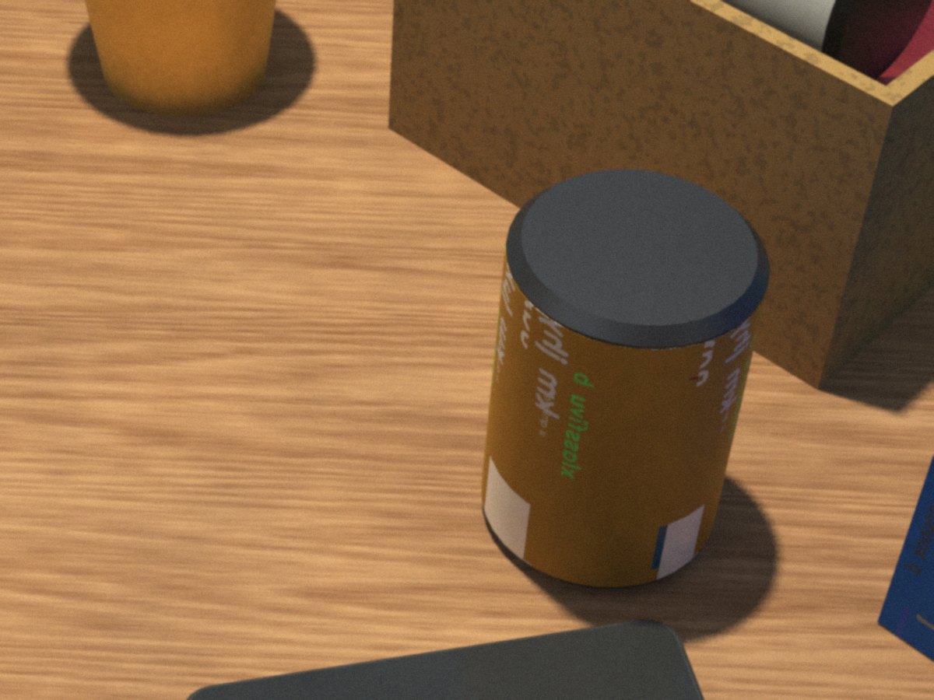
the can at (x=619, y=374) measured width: 7.2 centimeters
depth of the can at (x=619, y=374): 52.7 centimeters
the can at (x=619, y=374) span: 12.6 centimeters
